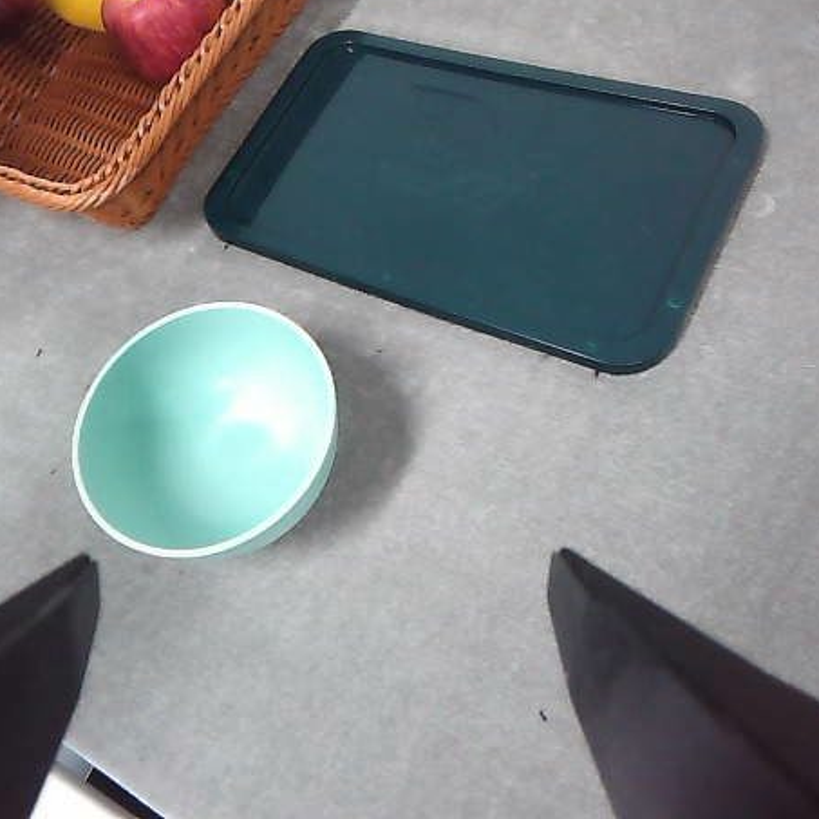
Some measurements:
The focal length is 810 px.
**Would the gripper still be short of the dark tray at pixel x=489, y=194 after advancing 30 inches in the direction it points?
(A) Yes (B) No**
B

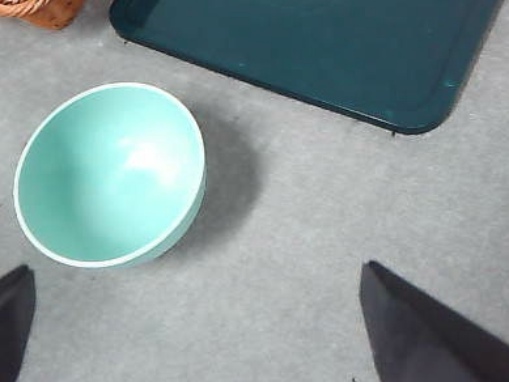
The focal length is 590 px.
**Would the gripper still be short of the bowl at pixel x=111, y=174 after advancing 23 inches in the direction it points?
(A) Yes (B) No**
B

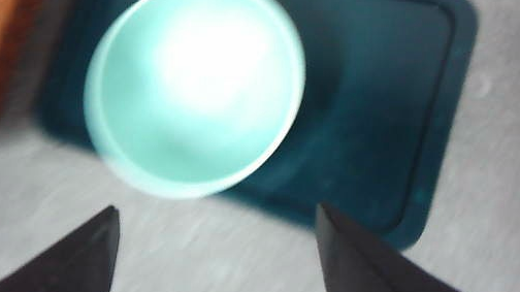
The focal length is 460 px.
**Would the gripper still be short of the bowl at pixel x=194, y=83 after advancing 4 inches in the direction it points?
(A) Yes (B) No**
A

